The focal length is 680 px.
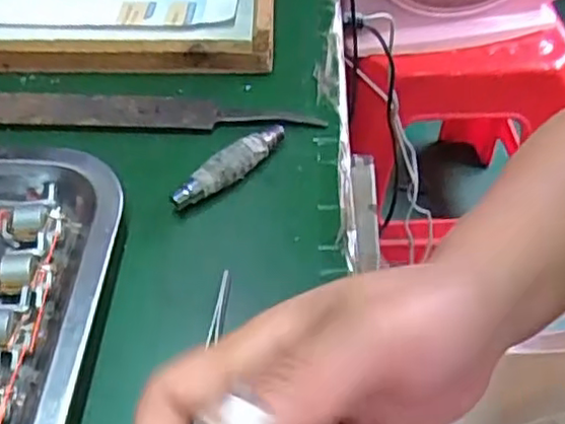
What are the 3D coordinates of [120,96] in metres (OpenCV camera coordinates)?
(-0.093, -0.066, 0.375)

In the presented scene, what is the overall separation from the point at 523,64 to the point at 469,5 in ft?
0.350

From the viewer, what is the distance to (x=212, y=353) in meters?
0.207

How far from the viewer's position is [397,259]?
112.8 centimetres

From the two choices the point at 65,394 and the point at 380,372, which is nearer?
the point at 380,372

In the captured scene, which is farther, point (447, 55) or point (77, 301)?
point (447, 55)

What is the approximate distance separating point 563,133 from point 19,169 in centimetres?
27.0

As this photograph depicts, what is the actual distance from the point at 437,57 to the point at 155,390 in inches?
31.50

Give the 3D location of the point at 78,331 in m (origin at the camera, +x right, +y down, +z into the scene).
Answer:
(-0.082, 0.047, 0.268)

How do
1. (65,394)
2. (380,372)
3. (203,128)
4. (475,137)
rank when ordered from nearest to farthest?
1. (380,372)
2. (65,394)
3. (203,128)
4. (475,137)

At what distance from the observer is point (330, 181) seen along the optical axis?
13.61 inches

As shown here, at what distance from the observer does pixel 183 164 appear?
0.353 m

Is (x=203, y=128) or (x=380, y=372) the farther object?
(x=203, y=128)

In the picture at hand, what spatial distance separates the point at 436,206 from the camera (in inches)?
53.92

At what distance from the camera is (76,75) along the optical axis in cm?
39.7

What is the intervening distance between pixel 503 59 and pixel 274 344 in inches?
32.03

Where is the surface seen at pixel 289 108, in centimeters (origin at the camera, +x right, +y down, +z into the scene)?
(0.4, -5.8, 37.5)

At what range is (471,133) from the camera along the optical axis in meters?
1.383

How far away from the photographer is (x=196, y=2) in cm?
43.3

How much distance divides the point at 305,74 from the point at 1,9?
0.220 m

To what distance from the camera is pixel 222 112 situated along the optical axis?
0.371 m

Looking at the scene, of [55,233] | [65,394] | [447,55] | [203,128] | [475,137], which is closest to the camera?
[65,394]

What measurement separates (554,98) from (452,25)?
167 mm
